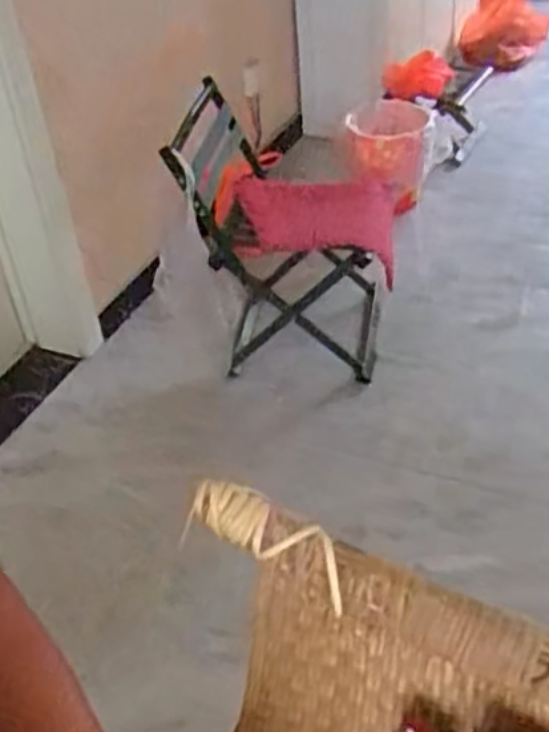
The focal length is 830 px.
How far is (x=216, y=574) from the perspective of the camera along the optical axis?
146.9 centimetres

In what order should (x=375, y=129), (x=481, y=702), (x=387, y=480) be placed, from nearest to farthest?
1. (x=481, y=702)
2. (x=387, y=480)
3. (x=375, y=129)

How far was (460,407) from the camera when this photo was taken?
177.9 cm

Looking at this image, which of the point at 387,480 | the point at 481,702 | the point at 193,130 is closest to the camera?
the point at 481,702

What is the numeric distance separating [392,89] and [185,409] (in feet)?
4.045

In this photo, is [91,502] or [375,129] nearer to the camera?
[91,502]

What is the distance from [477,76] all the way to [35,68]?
1.218 m

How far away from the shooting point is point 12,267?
6.168 feet

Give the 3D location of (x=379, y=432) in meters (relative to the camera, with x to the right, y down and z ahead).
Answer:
(0.210, 0.133, 1.679)

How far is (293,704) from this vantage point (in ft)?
1.613

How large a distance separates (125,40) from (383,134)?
2.588 feet

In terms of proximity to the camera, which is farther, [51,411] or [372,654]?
[51,411]

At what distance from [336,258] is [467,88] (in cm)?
73.2

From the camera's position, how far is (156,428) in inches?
69.54

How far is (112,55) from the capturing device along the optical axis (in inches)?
64.06

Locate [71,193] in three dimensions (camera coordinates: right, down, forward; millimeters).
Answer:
(-440, -374, 1793)

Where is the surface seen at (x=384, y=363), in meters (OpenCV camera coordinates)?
(0.242, -0.007, 1.837)

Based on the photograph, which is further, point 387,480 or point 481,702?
point 387,480

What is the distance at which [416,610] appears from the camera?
19.82 inches

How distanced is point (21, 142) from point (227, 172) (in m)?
0.439

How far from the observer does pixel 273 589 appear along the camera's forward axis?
0.528 metres

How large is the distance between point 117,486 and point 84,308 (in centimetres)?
45.0

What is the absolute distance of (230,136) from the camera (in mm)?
1769
